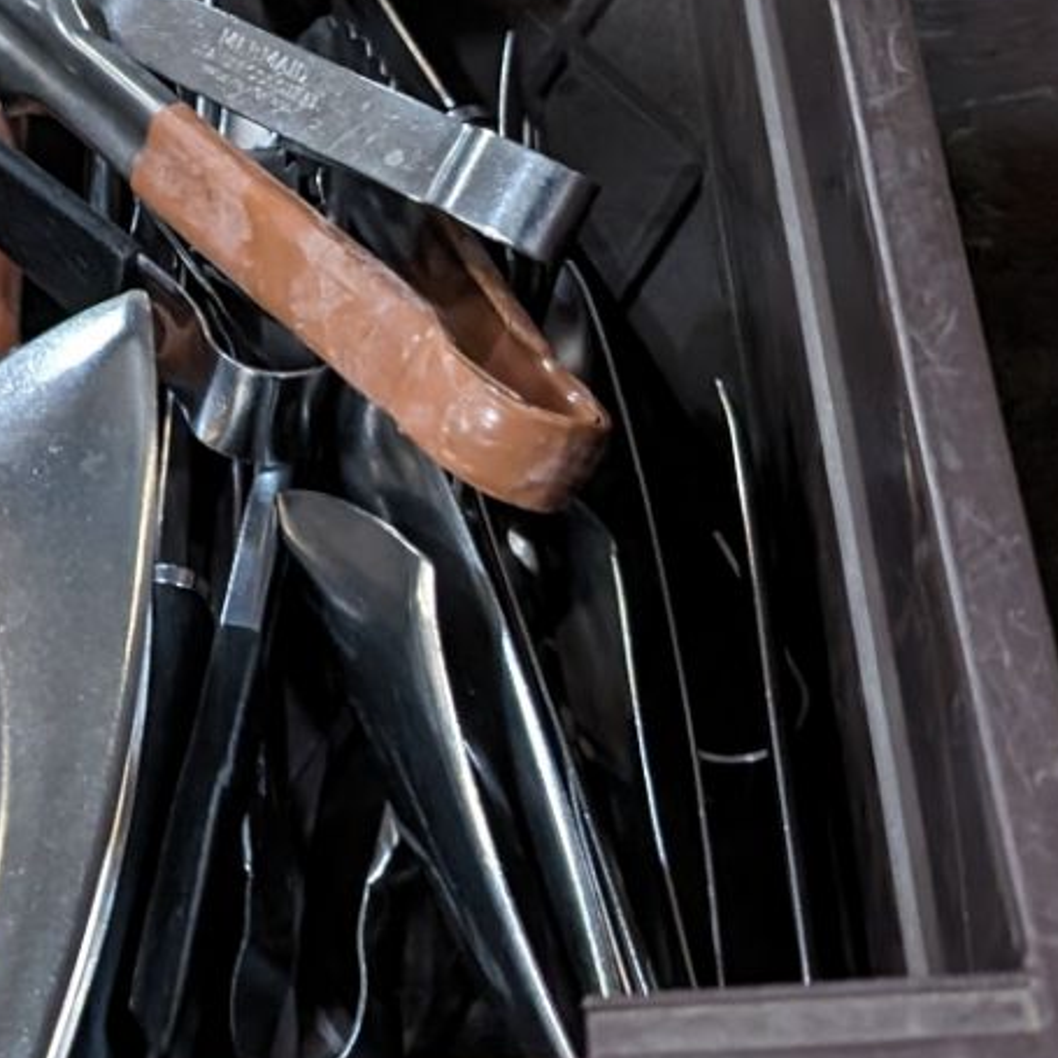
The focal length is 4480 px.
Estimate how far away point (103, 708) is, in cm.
91.6
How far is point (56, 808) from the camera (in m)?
0.906
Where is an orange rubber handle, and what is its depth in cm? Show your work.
Position in the image: (382, 319)
Endpoints: (143, 147), (584, 473)
Size in the image = sqrt((584 - 143)^2 + (473 - 147)^2) = 548 px
Physical size: about 12.0 cm
Distance = focal length * physical size / size in the image = 4480 * 12.0 / 548 = 98.1 cm
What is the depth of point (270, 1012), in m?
0.933
